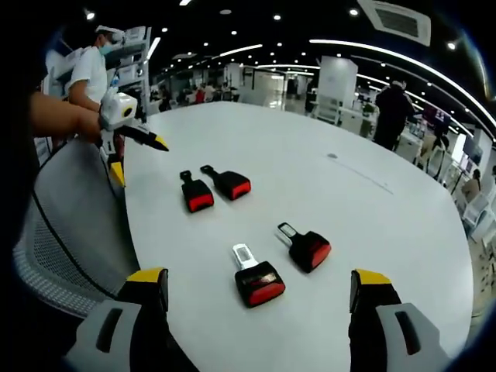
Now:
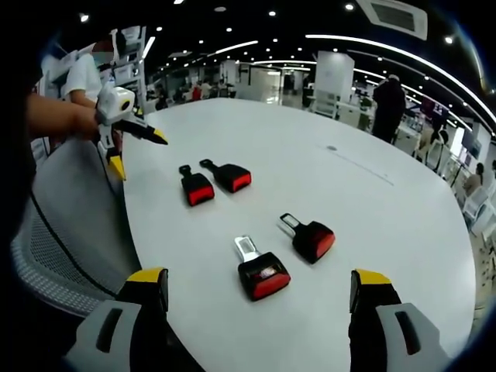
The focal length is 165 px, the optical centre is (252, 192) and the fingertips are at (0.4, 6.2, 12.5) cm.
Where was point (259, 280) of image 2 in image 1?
[255, 288]
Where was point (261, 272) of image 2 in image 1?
[258, 281]
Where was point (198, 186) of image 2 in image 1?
[198, 193]
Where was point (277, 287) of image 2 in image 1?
[273, 295]
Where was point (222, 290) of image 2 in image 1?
[219, 296]
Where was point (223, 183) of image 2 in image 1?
[223, 190]
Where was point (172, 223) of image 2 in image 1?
[172, 229]
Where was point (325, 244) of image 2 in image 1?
[321, 254]
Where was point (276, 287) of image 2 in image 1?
[271, 295]
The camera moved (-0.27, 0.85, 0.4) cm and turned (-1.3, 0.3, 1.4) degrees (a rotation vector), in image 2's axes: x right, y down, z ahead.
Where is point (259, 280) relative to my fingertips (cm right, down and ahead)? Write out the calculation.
Same point in image 1: (255, 288)
Lens distortion: too large to triangulate
Estimated depth ≈ 16.0 cm
Right of the camera ≈ 0.7 cm
Down from the camera ≈ 9.5 cm
Offset = (right, down, depth) − fingertips = (0.7, 9.5, 16.0) − (0.4, 6.2, 12.5) = (0.3, 3.3, 3.5) cm
If I closed now, would that point be between the fingertips? no
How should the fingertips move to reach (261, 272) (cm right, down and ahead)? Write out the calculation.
Same point in image 1: (258, 281)
Lens distortion: small
With the camera's turn undone = (258, 281) rotated by (1.3, -0.3, -1.4) degrees = (259, 276)
Shift in y = 276 − 272 = 4 px, too small to triangulate
Estimated depth ≈ 16.7 cm
Right of the camera ≈ 1.0 cm
Down from the camera ≈ 8.9 cm
Offset = (right, down, depth) − fingertips = (1.0, 8.9, 16.7) − (0.4, 6.2, 12.5) = (0.6, 2.7, 4.2) cm
If I closed now, would that point be between the fingertips? no
